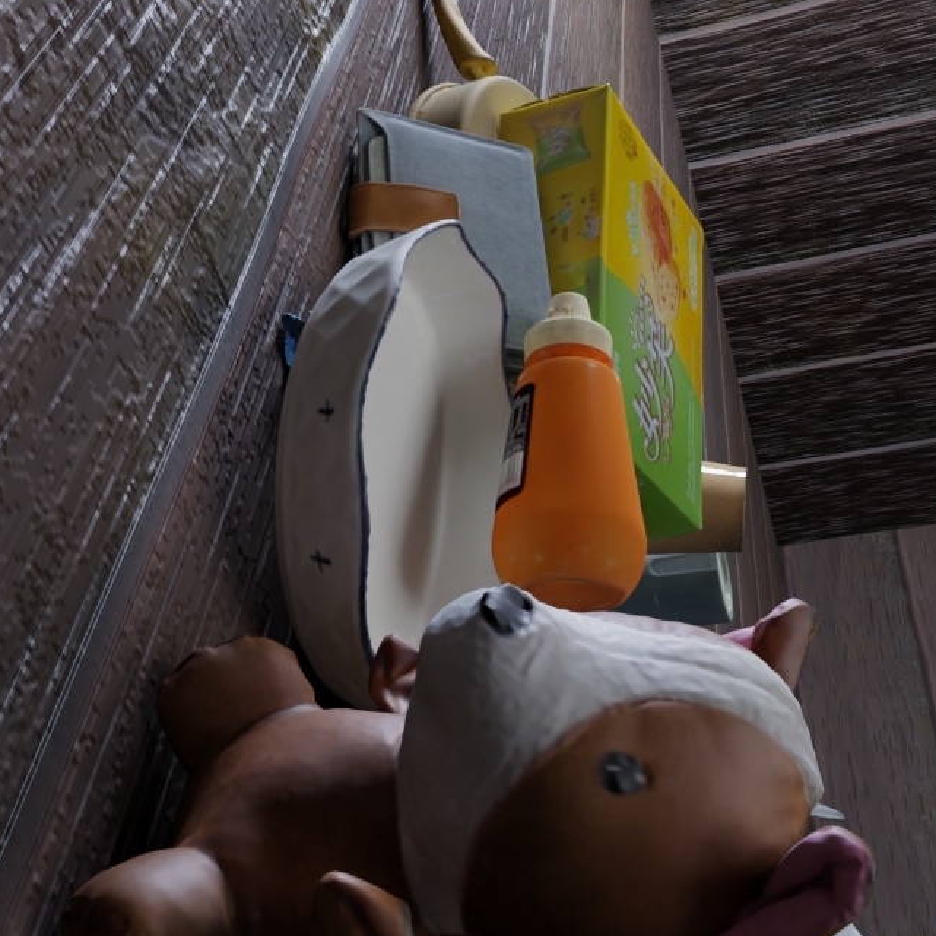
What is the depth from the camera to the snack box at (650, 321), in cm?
75.1
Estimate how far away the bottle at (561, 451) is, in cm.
59.5
